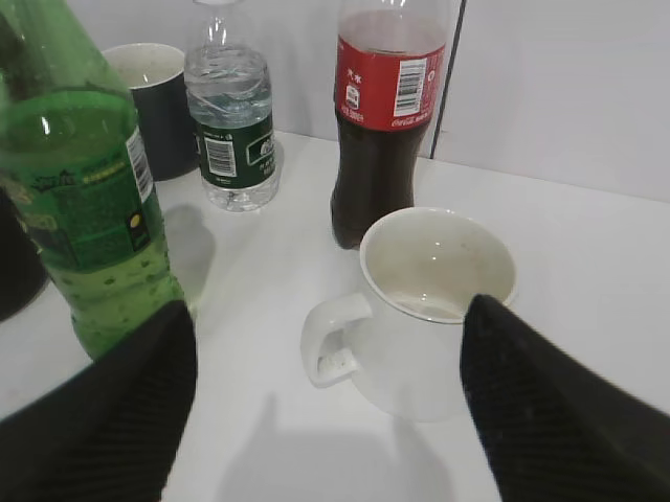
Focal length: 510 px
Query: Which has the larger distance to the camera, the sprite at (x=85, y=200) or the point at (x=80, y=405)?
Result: sprite at (x=85, y=200)
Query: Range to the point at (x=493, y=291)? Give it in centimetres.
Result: 26.2
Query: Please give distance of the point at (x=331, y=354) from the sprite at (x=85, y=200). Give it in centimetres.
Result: 14.1
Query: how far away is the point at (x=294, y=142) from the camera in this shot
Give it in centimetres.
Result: 50.0
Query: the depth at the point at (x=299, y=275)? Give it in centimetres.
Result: 35.9
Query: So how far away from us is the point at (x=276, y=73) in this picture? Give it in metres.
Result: 0.474
